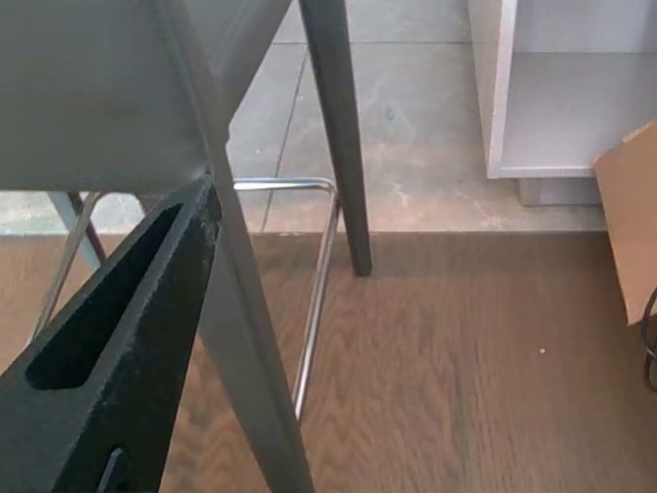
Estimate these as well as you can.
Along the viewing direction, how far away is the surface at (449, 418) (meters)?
I'd say 0.766 m.
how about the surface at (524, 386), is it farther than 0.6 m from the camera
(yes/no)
yes
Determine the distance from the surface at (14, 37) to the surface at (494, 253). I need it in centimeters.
They're about 75.3 cm apart.
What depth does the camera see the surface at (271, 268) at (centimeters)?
Roughly 94.4 cm from the viewpoint.
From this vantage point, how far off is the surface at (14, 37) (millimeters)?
Estimated at 268 mm.
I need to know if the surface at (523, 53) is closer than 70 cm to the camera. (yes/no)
no
